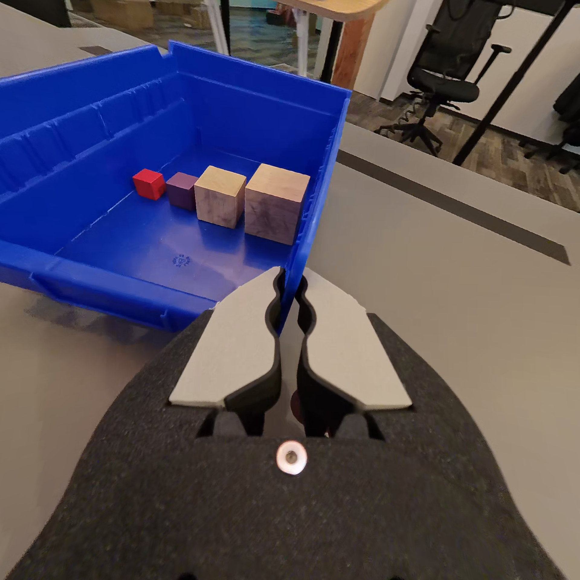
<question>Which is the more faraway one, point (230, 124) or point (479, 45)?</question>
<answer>Point (479, 45), by depth.</answer>
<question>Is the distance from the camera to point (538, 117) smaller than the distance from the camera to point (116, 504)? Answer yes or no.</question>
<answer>No.</answer>
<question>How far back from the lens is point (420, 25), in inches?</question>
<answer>103.7 inches from the camera.</answer>
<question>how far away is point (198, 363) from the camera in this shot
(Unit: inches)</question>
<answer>Its depth is about 2.9 inches.</answer>
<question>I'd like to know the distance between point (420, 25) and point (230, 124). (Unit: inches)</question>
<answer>Estimated: 151.1 inches.</answer>
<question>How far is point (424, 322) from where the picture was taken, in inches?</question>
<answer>Looks like 8.8 inches.</answer>
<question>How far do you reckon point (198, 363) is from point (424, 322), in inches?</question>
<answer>Somewhere around 8.4 inches.</answer>
